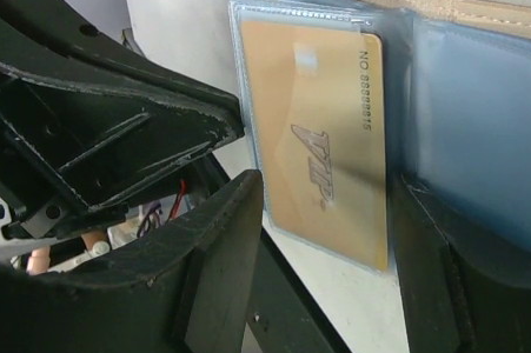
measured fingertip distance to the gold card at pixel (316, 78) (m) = 0.033
